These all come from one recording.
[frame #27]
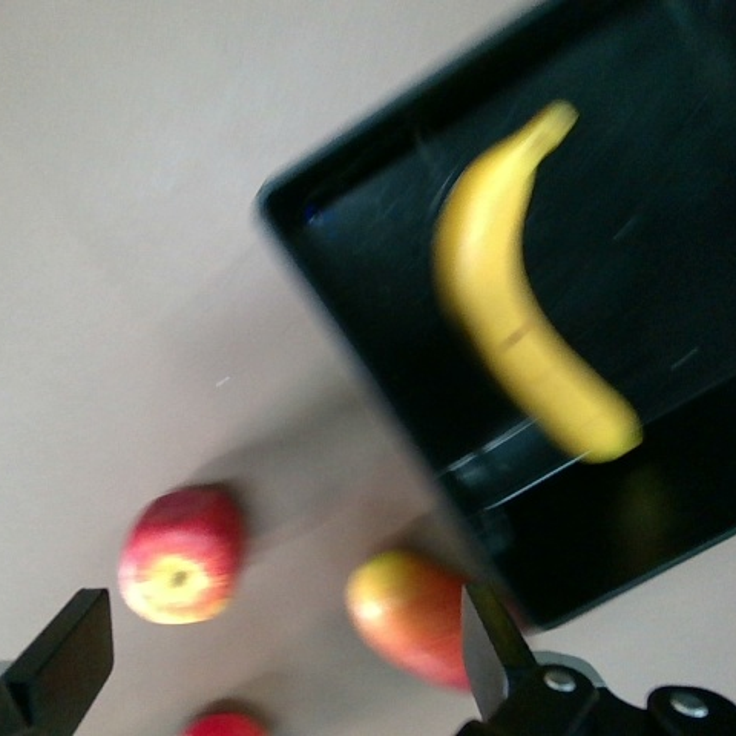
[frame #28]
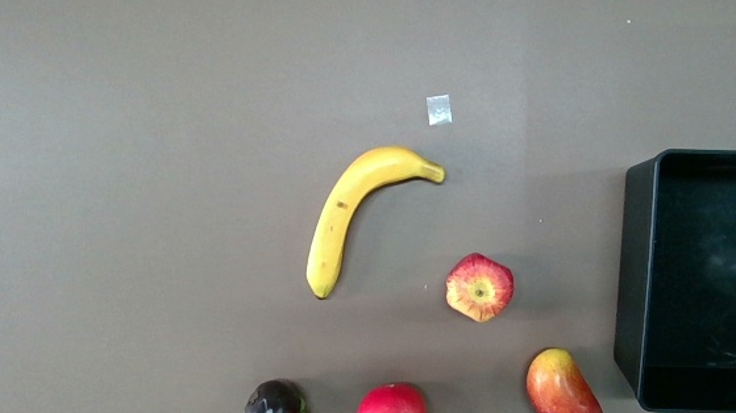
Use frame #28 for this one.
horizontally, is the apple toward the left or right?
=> right
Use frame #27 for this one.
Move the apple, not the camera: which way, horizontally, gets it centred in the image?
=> right
